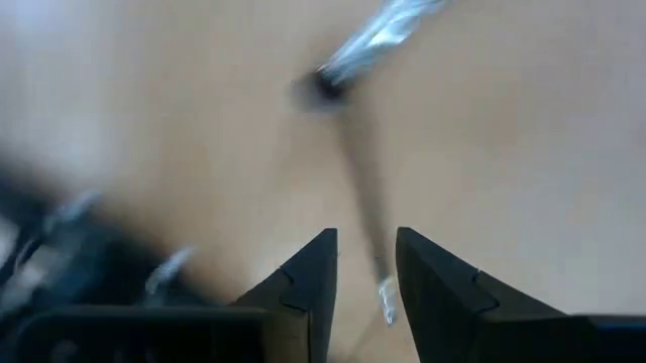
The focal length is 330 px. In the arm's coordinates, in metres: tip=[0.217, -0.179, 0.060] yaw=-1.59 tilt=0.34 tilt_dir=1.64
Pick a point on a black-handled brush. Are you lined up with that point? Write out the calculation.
Black-handled brush: at (360, 172)
Spot straight below the gripper: (393, 166)
Gap right in the picture ≈ -0.019 m
Gap up in the picture ≈ -0.006 m
Picture right, in the arm's axes = (cos(yaw), sin(yaw)) = (cos(-1.59), sin(-1.59)) = (-0.019, -1.000)
Picture up, in the arm's axes = (-sin(yaw), cos(yaw)) = (1.000, -0.019)
Move = gap right * picture right + gap up * picture up = -0.019 * (-0.019, -1.000) + (-0.006) * (1.000, -0.019) = (-0.006, 0.019) m
Target = tip + move = (0.217, -0.179) + (-0.006, 0.019) = (0.211, -0.160) m
Length of the move = sqrt((-0.006)^2 + 0.019^2) = 0.01992 m
Lined up (within 0.02 m)? 0.01992 < 0.02, so yes
